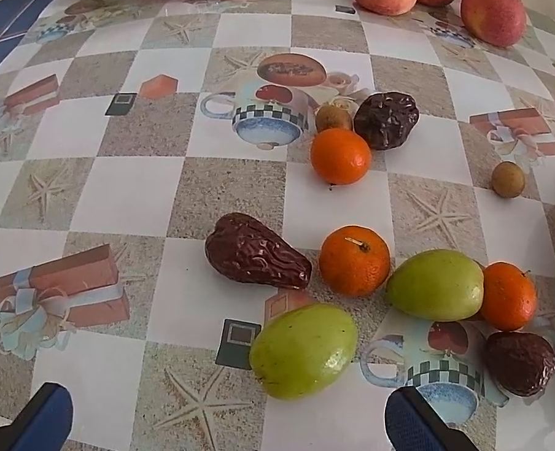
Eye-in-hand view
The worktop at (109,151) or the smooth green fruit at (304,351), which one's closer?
the smooth green fruit
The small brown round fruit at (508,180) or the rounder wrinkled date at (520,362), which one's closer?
the rounder wrinkled date
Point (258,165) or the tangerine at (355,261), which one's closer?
the tangerine at (355,261)
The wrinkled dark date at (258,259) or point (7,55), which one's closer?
the wrinkled dark date at (258,259)
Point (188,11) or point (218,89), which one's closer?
point (218,89)
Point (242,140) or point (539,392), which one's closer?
point (539,392)
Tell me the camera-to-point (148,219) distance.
approximately 21.4 centimeters
